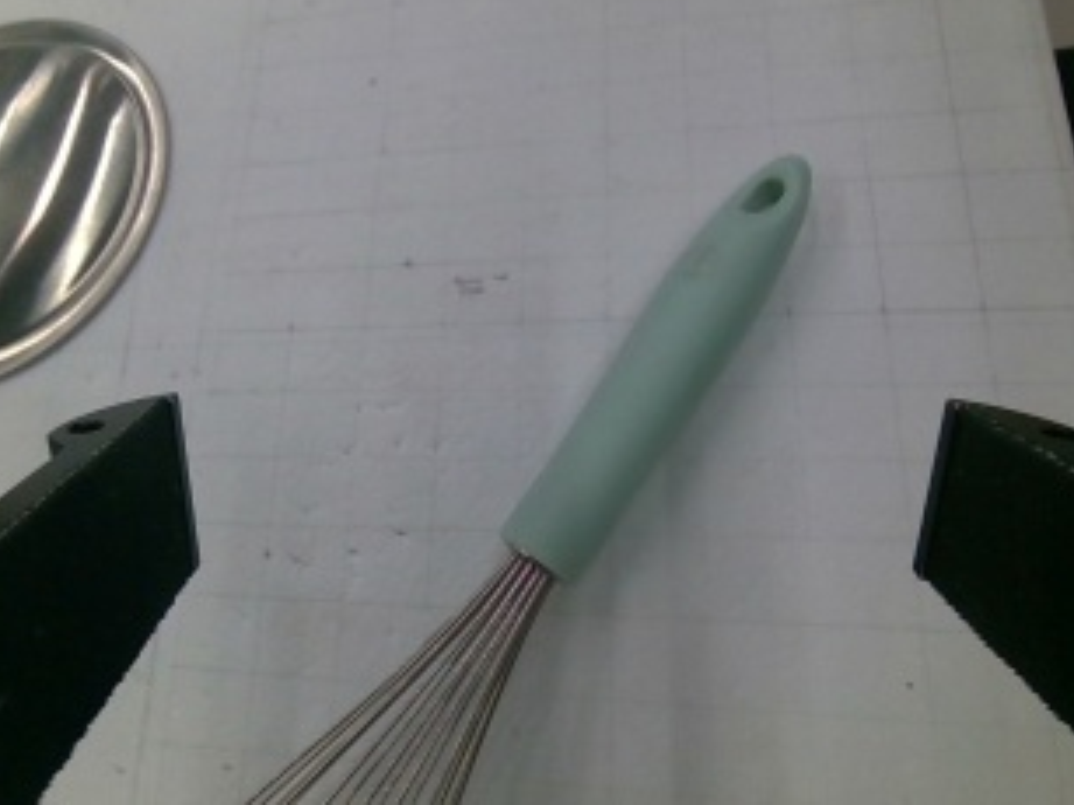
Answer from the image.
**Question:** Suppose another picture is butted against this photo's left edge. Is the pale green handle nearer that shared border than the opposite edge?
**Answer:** No

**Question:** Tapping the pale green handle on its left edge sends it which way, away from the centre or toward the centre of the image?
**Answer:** Away from the centre

